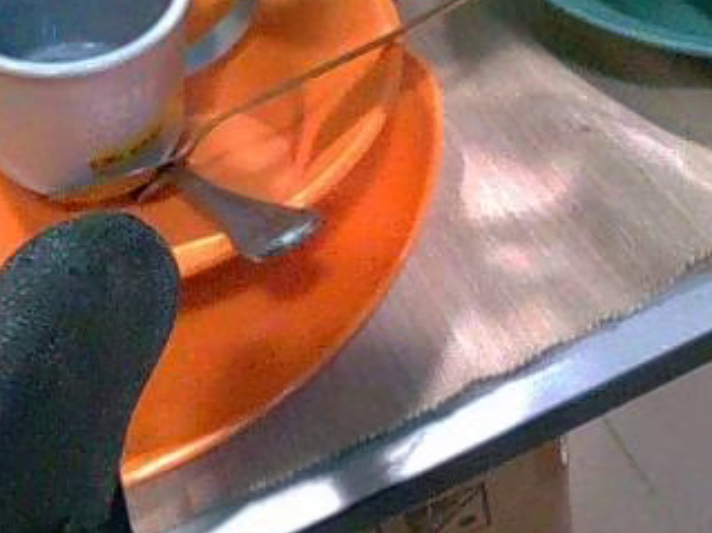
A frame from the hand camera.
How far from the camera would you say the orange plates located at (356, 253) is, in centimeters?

Looks like 29.2 centimeters.

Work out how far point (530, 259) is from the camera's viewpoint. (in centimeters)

I'd say 28.7 centimeters.

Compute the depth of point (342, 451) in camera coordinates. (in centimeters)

Depth: 26.0 centimeters.

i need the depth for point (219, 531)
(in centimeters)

Its depth is about 25.5 centimeters.

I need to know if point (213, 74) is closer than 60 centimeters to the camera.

Yes

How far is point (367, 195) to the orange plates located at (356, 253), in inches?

~0.9 inches

